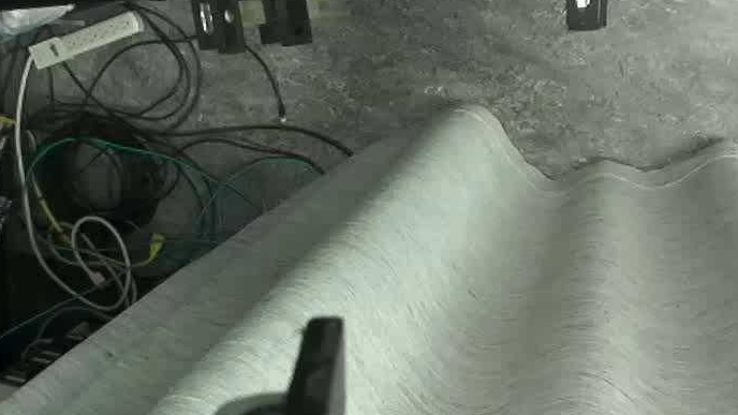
**Question:** Where in the image do you see a power strip, and how far from the camera (in millimetres)? Format: JSON
**Answer:** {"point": [87, 41], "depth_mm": 1954}

**Question:** Point to the fabric, then give the depth in millimetres. Format: JSON
**Answer:** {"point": [484, 263], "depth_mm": 1059}

